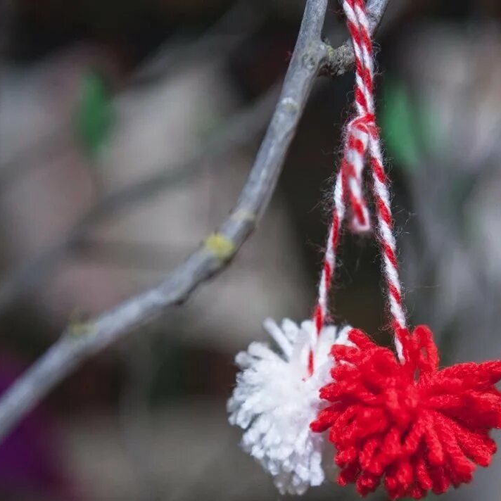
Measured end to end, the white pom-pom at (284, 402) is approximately 3.2 cm.
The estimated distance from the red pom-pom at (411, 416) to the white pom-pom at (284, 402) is 2.4 cm.
